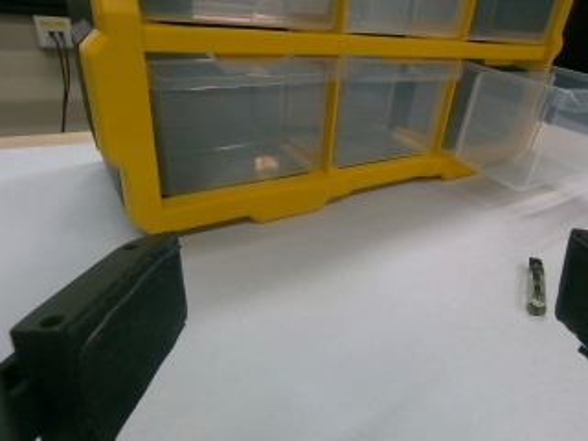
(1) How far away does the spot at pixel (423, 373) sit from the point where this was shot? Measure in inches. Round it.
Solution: Somewhere near 7 in.
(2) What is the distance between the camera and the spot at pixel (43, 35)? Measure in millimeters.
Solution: Depth: 1267 mm.
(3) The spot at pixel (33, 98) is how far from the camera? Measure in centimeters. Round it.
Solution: Close to 133 cm.
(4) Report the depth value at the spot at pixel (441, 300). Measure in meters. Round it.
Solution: Around 0.22 m.
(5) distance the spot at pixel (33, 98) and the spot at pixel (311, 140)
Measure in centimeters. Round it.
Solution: Roughly 137 cm.
